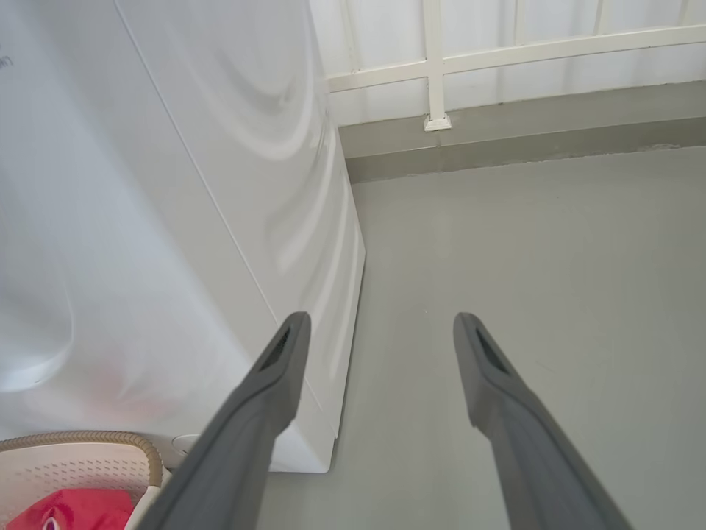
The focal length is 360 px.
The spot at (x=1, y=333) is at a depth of 0.326 m.
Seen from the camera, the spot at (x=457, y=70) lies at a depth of 0.884 m.
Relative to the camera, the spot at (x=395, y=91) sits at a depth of 1.004 m.
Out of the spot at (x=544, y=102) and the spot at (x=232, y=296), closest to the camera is the spot at (x=232, y=296).
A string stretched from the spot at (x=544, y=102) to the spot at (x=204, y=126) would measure 1.059 m.
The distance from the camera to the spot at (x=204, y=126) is 0.234 m.
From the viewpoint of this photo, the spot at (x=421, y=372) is 0.520 m away.
